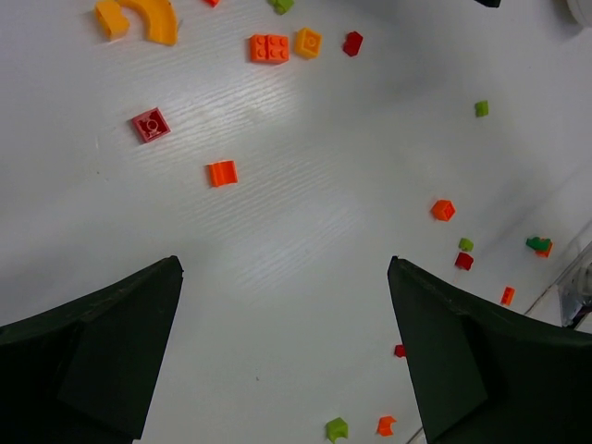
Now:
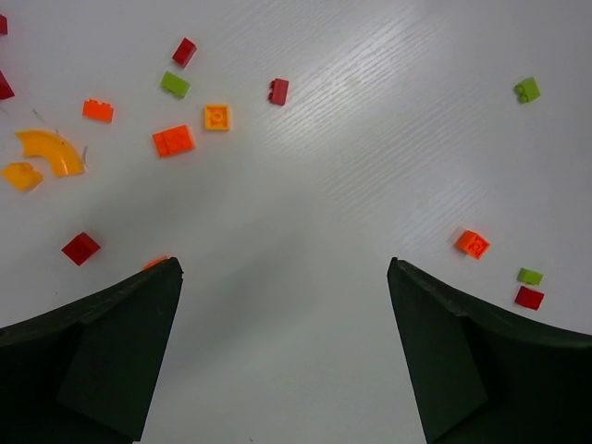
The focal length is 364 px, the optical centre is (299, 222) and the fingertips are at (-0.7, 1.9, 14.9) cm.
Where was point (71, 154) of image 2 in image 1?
[171, 19]
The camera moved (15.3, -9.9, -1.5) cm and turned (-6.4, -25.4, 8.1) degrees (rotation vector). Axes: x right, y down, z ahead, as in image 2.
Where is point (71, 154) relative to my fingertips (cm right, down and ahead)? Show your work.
Same point in image 1: (171, 19)
Lens distortion: small
Without the rotation = (171, 19) rotated by (6.4, 25.4, -8.1) degrees = (304, -12)
Shift in x = 304 - 71 = 233 px
Pixels from centre = 304 - 299 = 5 px
Depth = (focal length · move right - pixels from centre · move ahead) / shift = (364 · 15.3 - 5 · (-1.5)) / 233 = (5569.2 - (-7.5)) / 233 = 5576.7 / 233 = 23.9 cm
Right of the camera ≈ -15.2 cm
Down from the camera ≈ -4.5 cm
From the fingertips = (right, down, depth) - fingertips = (-15.2, -4.5, 23.9) - (-0.7, 1.9, 14.9) = (-14.5, -6.4, 9.0) cm
Between the fingers? no
